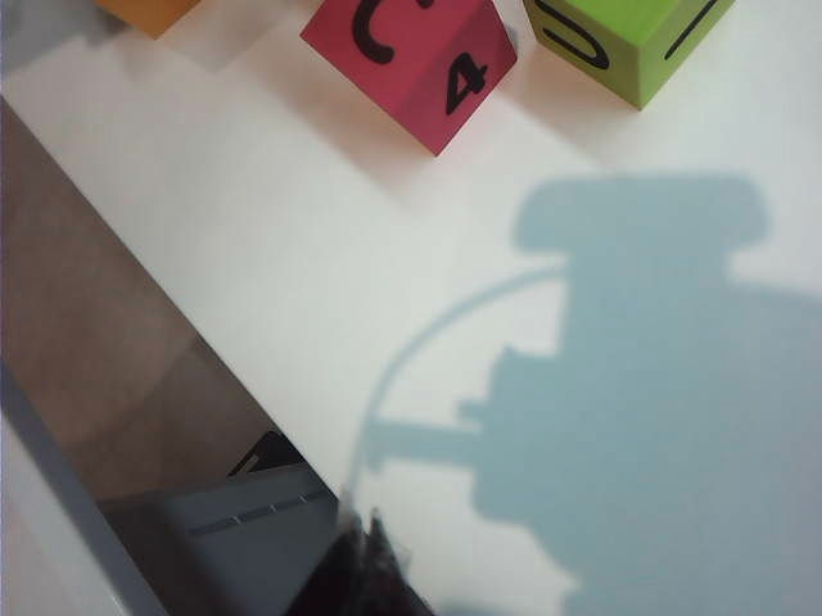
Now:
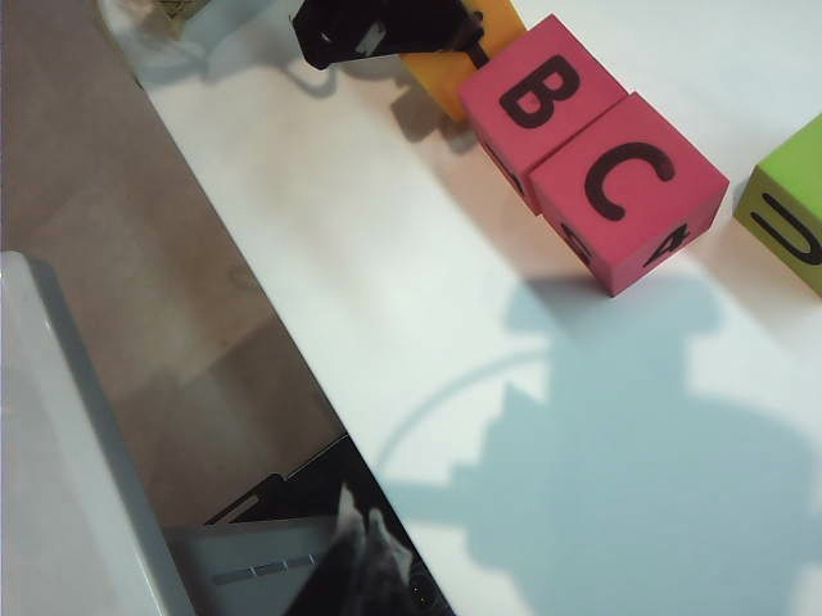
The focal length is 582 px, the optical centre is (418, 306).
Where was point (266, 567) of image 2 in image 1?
[251, 514]
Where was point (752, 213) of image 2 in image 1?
[543, 30]
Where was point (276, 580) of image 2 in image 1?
[265, 524]
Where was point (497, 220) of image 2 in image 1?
[317, 103]
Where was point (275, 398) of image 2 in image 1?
hidden
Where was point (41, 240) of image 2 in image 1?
[1, 255]
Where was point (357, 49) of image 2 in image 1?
moved
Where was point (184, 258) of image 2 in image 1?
hidden
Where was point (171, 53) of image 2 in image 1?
out of view
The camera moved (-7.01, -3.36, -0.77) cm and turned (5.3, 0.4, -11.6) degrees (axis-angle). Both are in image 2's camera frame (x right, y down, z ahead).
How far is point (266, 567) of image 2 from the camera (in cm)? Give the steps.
In image 1: (251, 514)
Lens distortion: small
Corrected for the turn = (251, 514) rotated by (-5.3, -0.4, 11.6) degrees = (195, 537)
Disparity in x = 195 - 266 = -71 px
Pixels from centre = 195 - 418 = -223 px
Depth = (focal length * move right - pixels from centre * move ahead) / disparity = (582 * (-7.01) - (-223) * (-0.77)) / (-71) = (-4079.82 - 171.71) / (-71) = -4251.53 / (-71) = 59.9 cm
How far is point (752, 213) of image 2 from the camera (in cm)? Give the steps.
In image 1: (543, 30)
Lens distortion: small
Corrected for the turn = (543, 30) rotated by (-5.3, -0.4, 11.6) degrees = (580, 122)
Disparity in x = 580 - 752 = -172 px
Pixels from centre = 580 - 418 = 162 px
Depth = (focal length * move right - pixels from centre * move ahead) / disparity = (582 * (-7.01) - 162 * (-0.77)) / (-172) = (-4079.82 - (-124.74)) / (-172) = -3955.08 / (-172) = 23.0 cm
